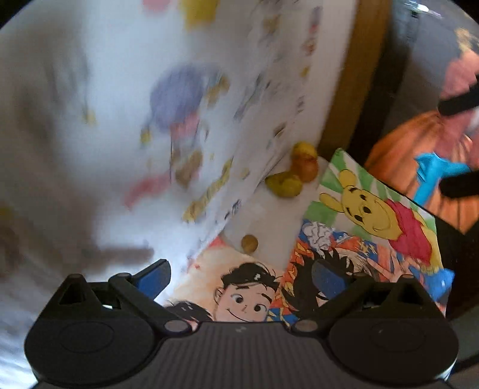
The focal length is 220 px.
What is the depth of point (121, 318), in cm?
5.7
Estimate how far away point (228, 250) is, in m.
0.34
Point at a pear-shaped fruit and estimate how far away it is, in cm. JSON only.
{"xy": [285, 184], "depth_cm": 41.1}
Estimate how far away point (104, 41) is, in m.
0.05
